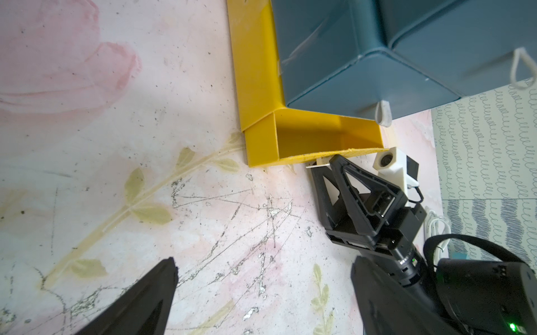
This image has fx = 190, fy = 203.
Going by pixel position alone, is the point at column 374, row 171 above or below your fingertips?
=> above
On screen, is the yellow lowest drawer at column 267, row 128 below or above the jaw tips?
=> above
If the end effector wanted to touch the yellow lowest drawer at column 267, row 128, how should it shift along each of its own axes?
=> 0.2 centimetres right, 3.6 centimetres up and 10.8 centimetres forward
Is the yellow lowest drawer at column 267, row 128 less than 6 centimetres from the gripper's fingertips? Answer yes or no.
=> no
